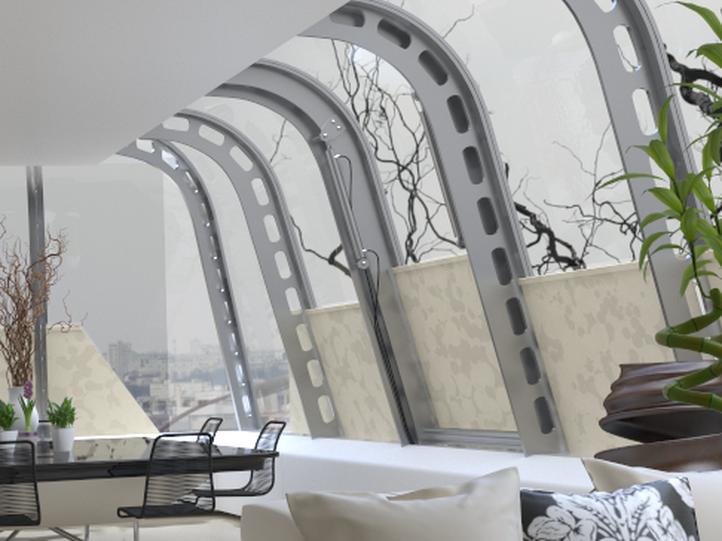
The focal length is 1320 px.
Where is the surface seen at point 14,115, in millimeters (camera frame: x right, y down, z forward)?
(-2179, -974, 8256)

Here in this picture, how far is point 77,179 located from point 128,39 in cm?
497

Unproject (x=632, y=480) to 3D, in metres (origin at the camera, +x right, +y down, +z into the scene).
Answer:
(0.74, 0.58, 3.62)

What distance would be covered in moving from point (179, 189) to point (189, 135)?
1309 mm

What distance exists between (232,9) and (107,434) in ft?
21.6

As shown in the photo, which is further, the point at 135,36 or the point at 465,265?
the point at 465,265

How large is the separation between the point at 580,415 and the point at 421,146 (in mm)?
1971

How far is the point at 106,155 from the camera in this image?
9.81m

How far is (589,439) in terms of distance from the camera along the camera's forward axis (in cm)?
736

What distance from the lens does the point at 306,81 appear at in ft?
28.4

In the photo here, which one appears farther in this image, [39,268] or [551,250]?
[39,268]

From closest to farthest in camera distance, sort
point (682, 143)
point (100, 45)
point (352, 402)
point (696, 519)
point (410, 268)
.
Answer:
point (696, 519), point (682, 143), point (100, 45), point (410, 268), point (352, 402)

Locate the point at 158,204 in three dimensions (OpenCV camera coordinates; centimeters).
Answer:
(-179, -58, 1160)

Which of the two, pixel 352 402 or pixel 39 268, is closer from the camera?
pixel 352 402

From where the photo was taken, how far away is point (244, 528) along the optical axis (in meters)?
3.78

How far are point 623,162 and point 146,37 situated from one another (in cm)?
239

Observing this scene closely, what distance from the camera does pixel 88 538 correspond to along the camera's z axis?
961 cm

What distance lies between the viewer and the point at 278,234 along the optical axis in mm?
10514

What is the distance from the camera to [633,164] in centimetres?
608

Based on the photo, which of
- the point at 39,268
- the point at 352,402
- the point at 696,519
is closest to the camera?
the point at 696,519

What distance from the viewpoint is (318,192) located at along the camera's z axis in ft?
31.7

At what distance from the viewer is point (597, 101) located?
6602mm

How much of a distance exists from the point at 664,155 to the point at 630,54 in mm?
4546
